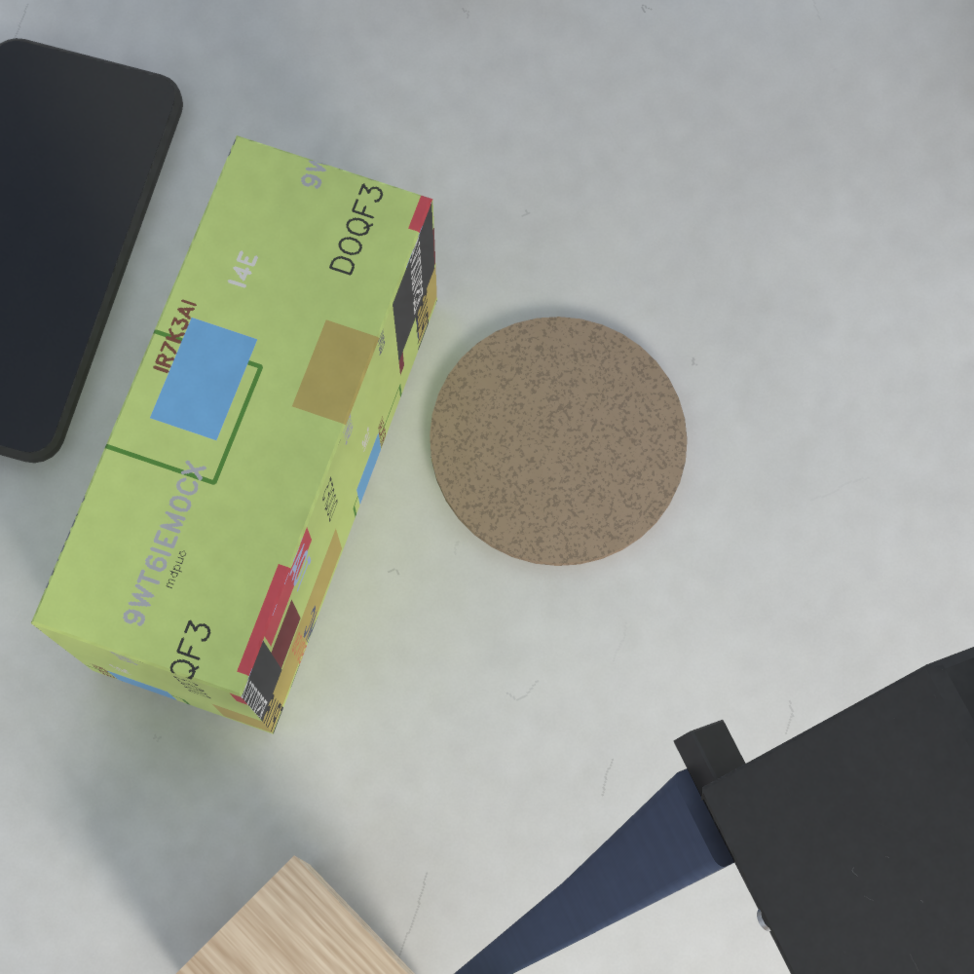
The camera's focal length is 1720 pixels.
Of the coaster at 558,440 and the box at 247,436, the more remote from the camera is the coaster.
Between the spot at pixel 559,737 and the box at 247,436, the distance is 15.3 centimeters.
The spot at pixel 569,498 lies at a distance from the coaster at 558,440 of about 2.1 centimeters.
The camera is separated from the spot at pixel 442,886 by 56.6 centimeters.
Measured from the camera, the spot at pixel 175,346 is 52.1 centimeters away.
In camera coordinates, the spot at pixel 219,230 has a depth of 53.1 centimeters.
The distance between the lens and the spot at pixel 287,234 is 53.1 centimeters.
